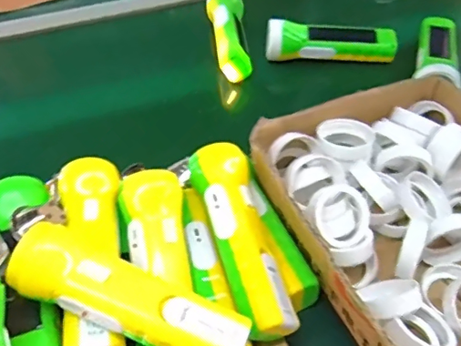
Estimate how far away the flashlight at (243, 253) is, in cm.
42.7
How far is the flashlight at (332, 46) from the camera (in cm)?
69.0
